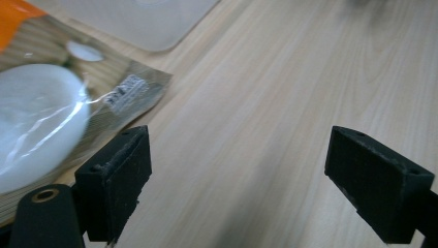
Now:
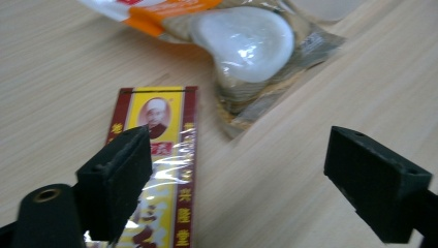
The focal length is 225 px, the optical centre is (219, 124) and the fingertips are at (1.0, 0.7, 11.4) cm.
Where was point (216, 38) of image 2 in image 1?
out of view
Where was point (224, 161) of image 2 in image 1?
out of view
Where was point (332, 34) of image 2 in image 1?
[158, 71]
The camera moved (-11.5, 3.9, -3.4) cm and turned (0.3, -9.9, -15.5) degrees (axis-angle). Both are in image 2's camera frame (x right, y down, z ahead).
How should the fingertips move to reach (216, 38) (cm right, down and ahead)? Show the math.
In image 1: out of view, so can't triangulate
Depth: about 16.2 cm
Right of the camera = (x - centre x) * depth / focal length = (216 - 219) * 16.2 / 225 = -0.2 cm
Down from the camera = (y - centre y) * depth / focal length = (38 - 124) * 16.2 / 225 = -6.2 cm
From the fingertips = (right, down, depth) - fingertips = (-0.2, -6.2, 16.2) - (1.0, 0.7, 11.4) = (-1.2, -6.9, 4.8) cm
Between the fingers? no
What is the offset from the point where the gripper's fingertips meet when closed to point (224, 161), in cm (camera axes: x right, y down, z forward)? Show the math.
In image 1: out of view, so can't triangulate
Depth: about 16.3 cm
Right of the camera = (x - centre x) * depth / focal length = (224 - 219) * 16.3 / 225 = 0.4 cm
Down from the camera = (y - centre y) * depth / focal length = (161 - 124) * 16.3 / 225 = 2.7 cm
From the fingertips = (right, down, depth) - fingertips = (0.4, 2.7, 16.3) - (1.0, 0.7, 11.4) = (-0.6, 2.0, 4.9) cm
Between the fingers? no
